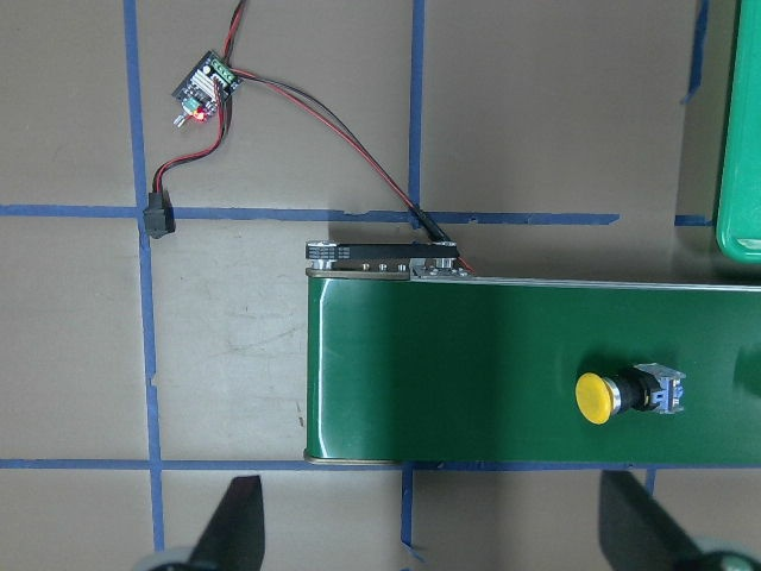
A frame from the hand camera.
### hmm, the black connector at (x=159, y=214)... left of my hand or right? Tell me briefly.
Should be left.

### How far in the gripper's pointing direction does the black connector at (x=159, y=214) lie beyond the fingertips? Answer in a sentence.
The black connector at (x=159, y=214) is 0.319 m ahead.

### Seen from my wrist camera, is the black connector at (x=159, y=214) above or below my line, and how far? Tell me briefly.
Just 0.084 m up.

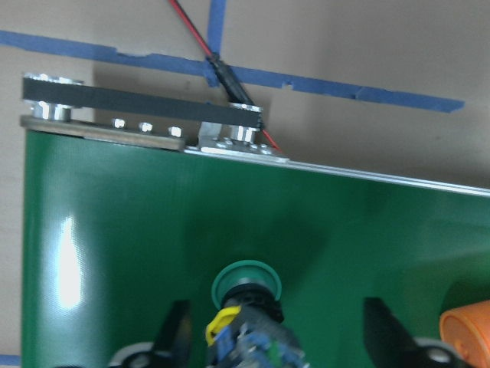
### hmm, the orange cylinder... left of my hand or right? Tell me briefly.
Should be right.

### How far in the gripper's pointing direction does the orange cylinder lie beyond the fingertips? Answer in a sentence.
The orange cylinder is 0.035 m ahead.

### Seen from my wrist camera, is the orange cylinder above or below my line, and how far? Tell me briefly.
Just 0.024 m down.

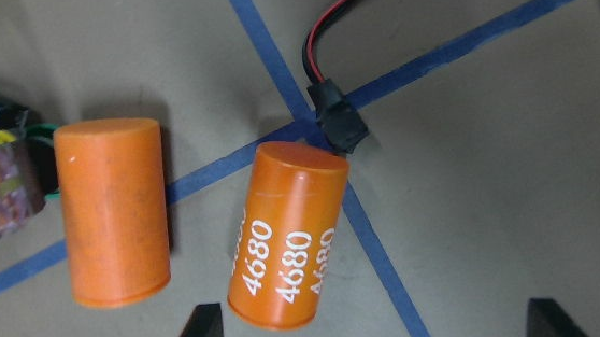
### hmm, the orange cylinder at (x=108, y=157)... left of my hand or right? Tell me briefly.
Should be left.

### How far in the gripper's pointing direction does the orange cylinder at (x=108, y=157) lie beyond the fingertips? Answer in a sentence.
The orange cylinder at (x=108, y=157) is 0.066 m ahead.

### Seen from my wrist camera, is the orange cylinder at (x=108, y=157) above or below my line, and how far? Tell me briefly.
Just 0.039 m up.

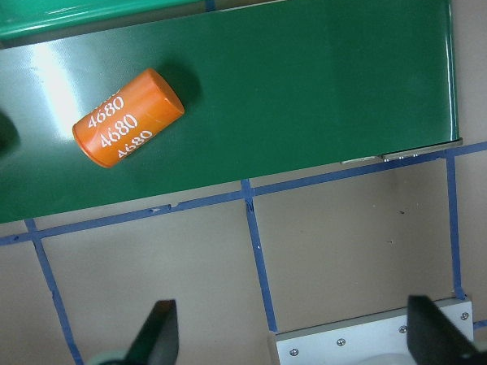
### hmm, the orange cylinder... left of my hand or right? Tell me briefly.
Should be left.

### How far in the gripper's pointing direction does the orange cylinder lie beyond the fingertips? Answer in a sentence.
The orange cylinder is 0.158 m ahead.

### Seen from my wrist camera, is the orange cylinder above or below my line, and how far? Tell me briefly.
Just 0.092 m up.

